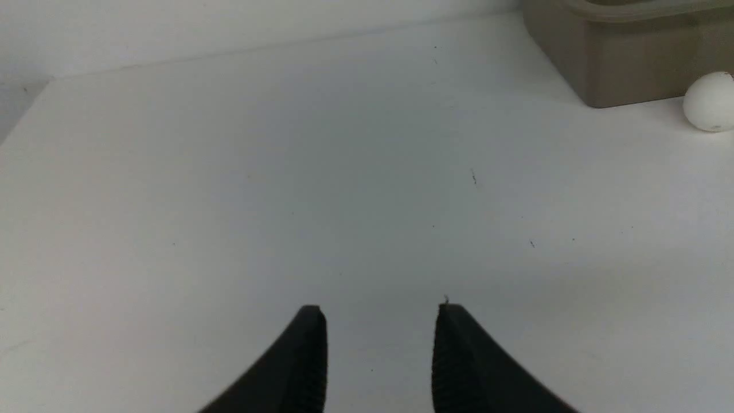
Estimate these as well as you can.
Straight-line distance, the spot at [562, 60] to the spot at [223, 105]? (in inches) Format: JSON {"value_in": 11.6}
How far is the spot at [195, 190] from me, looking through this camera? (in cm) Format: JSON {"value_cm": 38.6}
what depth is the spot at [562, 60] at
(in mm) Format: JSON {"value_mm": 419}
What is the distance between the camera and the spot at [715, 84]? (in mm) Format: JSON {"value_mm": 344}
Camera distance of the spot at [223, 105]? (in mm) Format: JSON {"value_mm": 474}
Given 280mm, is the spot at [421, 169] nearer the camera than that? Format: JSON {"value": false}
